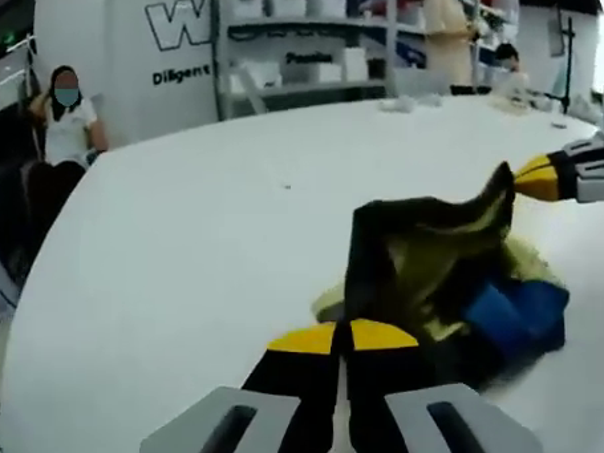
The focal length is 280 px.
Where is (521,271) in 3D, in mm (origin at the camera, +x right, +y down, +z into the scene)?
(201, 50, 203)

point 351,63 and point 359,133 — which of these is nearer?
point 359,133

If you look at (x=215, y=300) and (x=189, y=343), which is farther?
(x=215, y=300)

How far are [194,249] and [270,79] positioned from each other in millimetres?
2117

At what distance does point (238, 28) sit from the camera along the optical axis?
201.3 cm

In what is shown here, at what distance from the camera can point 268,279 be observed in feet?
0.951

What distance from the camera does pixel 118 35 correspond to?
1572 millimetres

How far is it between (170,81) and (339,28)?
177.6 cm

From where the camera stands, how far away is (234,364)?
0.686 feet

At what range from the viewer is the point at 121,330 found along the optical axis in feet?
0.759

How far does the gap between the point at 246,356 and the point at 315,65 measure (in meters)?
2.431

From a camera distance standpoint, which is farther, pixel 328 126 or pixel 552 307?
pixel 328 126

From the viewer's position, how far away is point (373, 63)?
98.33 inches

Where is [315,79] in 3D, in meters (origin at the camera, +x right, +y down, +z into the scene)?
(0.090, -1.259, 2.189)

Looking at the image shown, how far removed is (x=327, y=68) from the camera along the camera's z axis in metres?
2.100

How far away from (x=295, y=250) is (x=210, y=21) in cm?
250.2

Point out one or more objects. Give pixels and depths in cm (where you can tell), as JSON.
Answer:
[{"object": "shelving rack", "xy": [305, 33], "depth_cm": 229.9}, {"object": "standing person", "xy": [449, 27], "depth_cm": 125.9}, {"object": "seated person", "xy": [68, 120]}, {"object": "crumpled garment", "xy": [438, 272]}, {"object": "white table", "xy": [197, 233], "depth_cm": 36.6}]

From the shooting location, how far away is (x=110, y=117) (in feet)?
6.207
